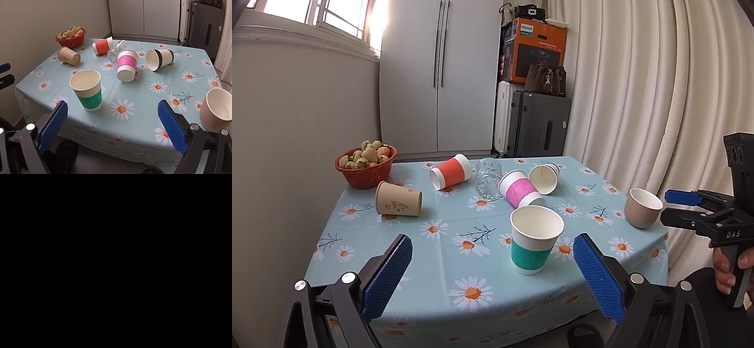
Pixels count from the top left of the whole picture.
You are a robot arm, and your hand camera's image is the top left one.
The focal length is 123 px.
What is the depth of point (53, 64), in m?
0.542
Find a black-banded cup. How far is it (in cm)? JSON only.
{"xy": [159, 59], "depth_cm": 37.7}
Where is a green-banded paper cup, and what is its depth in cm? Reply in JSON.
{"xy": [87, 90], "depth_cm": 25.1}
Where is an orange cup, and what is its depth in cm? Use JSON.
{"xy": [103, 45], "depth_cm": 52.5}
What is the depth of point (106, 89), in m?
0.373
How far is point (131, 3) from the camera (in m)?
1.505
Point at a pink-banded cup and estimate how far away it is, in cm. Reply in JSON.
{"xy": [126, 65], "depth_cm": 36.6}
